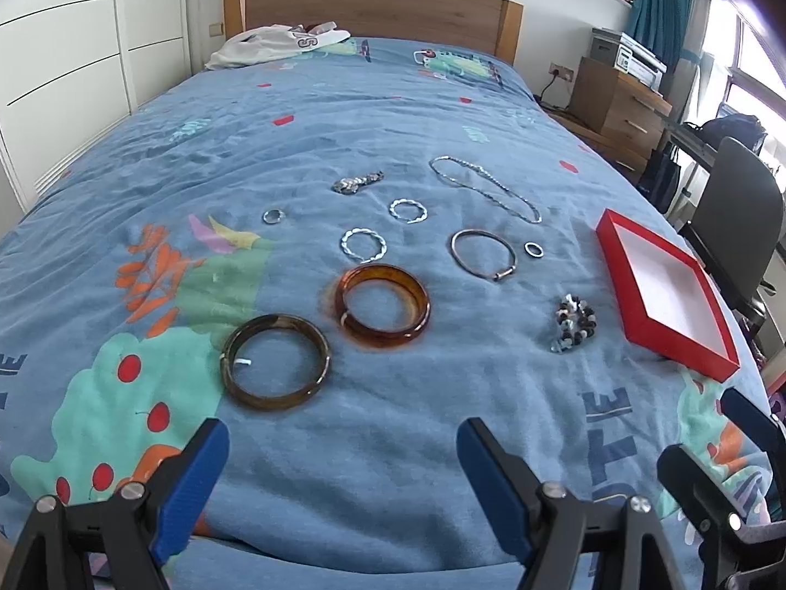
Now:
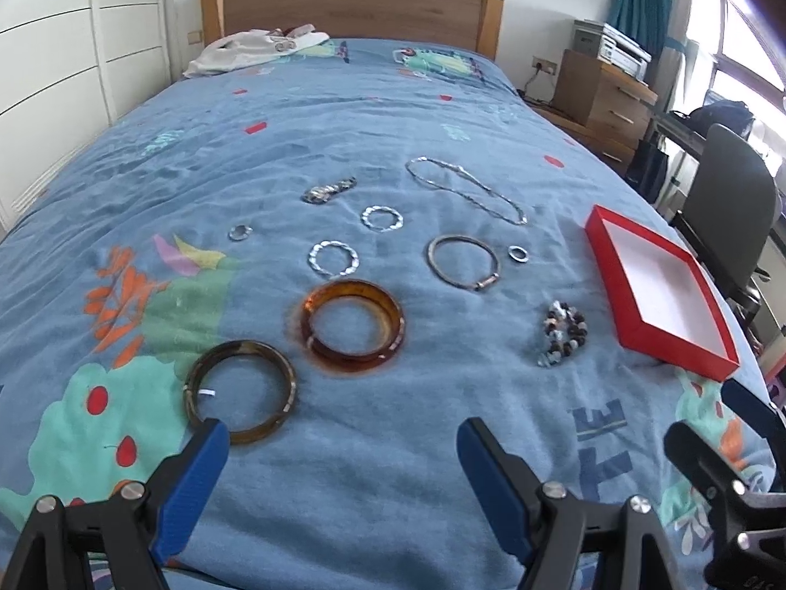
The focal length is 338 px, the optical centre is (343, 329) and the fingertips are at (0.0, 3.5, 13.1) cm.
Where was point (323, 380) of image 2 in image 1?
[355, 354]
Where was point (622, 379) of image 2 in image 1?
[628, 370]
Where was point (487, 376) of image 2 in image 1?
[506, 357]
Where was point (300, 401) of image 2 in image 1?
[333, 372]
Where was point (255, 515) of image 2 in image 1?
[291, 478]
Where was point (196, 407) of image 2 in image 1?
[233, 375]
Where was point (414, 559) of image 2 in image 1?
[438, 522]
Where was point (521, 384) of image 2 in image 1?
[536, 366]
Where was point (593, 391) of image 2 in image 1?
[601, 378]
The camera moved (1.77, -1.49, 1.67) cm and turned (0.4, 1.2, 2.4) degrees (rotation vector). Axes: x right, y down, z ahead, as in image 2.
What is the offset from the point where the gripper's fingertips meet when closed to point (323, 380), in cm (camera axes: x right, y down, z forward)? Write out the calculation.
In image 1: (355, 354)
Lens distortion: small
With the camera's turn undone = (355, 354) rotated by (-0.4, -1.2, -2.4) degrees = (349, 356)
Shift in x = 349 - 323 = 26 px
Pixels from centre = 349 - 343 = 6 px
Depth = (focal length · move right - pixels from centre · move ahead) / shift = (338 · 1.77 - 6 · 1.67) / 26 = (598.26 - 10.02) / 26 = 588.24 / 26 = 22.6 cm
Right of the camera = (x - centre x) · depth / focal length = (323 - 343) · 22.6 / 338 = -1.3 cm
Down from the camera = (y - centre y) · depth / focal length = (380 - 329) · 22.6 / 338 = 3.4 cm
Offset = (right, down, depth) - fingertips = (-1.3, 3.4, 22.6) - (0.0, 3.5, 13.1) = (-1.3, -0.1, 9.5) cm
Between the fingers? no
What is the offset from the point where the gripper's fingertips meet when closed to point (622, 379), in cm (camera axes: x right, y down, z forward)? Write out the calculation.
In image 1: (628, 370)
Lens distortion: too large to triangulate
Estimated depth ≈ 21.3 cm
Right of the camera ≈ 23.9 cm
Down from the camera ≈ 4.3 cm
Offset = (right, down, depth) - fingertips = (23.9, 4.3, 21.3) - (0.0, 3.5, 13.1) = (23.9, 0.8, 8.2) cm
Between the fingers? no
